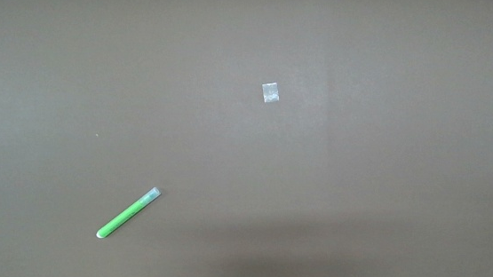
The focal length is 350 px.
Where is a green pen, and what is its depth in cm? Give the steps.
Location: (129, 213)
Endpoints: (97, 237), (158, 190)
Span in the image = √((158 - 97)² + (237 - 190)²) = 77 px
True span ≈ 13.4 cm
Distance from the camera = focal length × true span / span in the image = 350 × 13.4 / 77 = 60.9 cm
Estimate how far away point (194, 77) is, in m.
0.548
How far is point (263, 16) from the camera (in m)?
0.533
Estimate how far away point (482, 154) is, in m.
0.535
